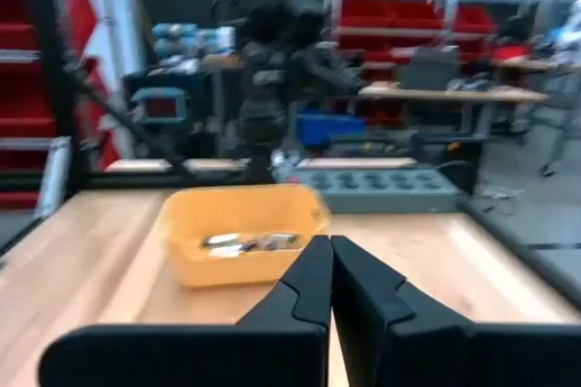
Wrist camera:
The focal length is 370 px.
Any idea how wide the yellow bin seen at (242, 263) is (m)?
That'd be about 0.199 meters.
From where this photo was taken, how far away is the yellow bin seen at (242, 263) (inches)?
That's 17.1 inches.
